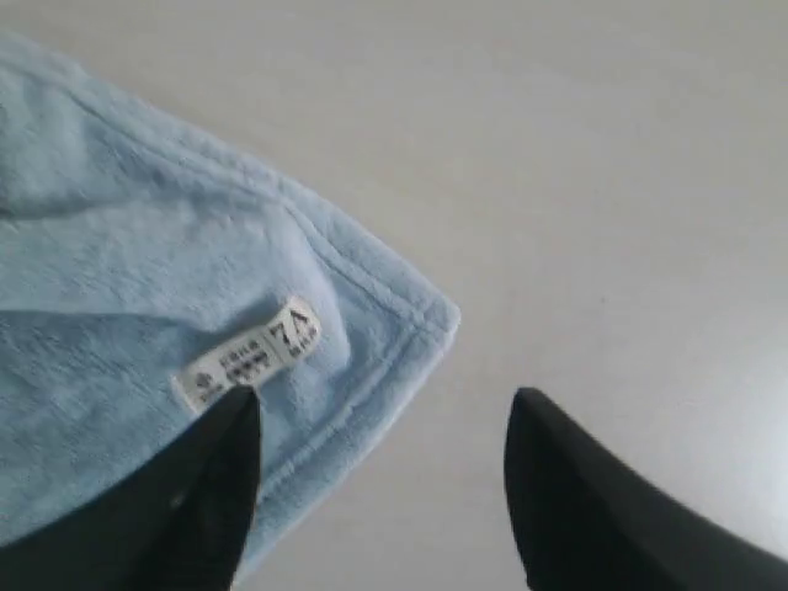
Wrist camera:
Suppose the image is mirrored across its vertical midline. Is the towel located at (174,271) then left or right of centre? right
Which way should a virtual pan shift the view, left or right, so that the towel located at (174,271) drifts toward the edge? right
